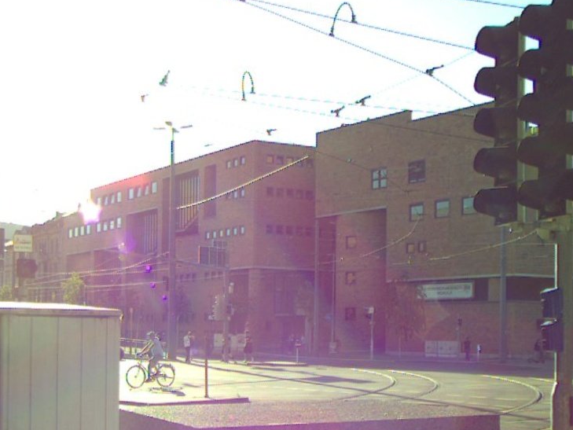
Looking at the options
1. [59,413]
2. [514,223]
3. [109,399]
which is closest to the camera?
[514,223]

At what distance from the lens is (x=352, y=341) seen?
74372 mm

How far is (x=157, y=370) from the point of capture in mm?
24417

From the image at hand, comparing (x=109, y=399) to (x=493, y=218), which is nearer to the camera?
(x=493, y=218)

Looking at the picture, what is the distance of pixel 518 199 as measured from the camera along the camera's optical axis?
541 cm

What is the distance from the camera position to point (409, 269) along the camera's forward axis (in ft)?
232

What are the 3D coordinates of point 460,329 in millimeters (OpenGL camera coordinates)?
(14484, -9411, -66942)

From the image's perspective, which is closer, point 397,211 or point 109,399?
point 109,399

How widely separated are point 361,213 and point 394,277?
12547 millimetres

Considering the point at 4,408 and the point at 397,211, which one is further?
the point at 397,211

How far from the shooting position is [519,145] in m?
5.49

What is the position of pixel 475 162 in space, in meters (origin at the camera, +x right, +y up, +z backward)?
(1.25, 0.32, -5.55)

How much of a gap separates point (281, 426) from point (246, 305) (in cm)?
6598

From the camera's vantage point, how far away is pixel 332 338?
2920 inches

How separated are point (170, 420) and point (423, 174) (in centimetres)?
6029

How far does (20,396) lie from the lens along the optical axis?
17278 mm

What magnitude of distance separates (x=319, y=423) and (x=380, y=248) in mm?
63413

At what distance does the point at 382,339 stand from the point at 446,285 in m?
7.90

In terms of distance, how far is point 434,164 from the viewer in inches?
2772

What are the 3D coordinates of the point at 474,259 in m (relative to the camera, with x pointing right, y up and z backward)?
(15.31, -3.75, -66.81)

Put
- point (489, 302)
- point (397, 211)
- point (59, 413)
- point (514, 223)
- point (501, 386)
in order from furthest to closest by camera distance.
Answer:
1. point (397, 211)
2. point (489, 302)
3. point (501, 386)
4. point (59, 413)
5. point (514, 223)

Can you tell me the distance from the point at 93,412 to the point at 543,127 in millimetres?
10494

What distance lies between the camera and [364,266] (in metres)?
75.2
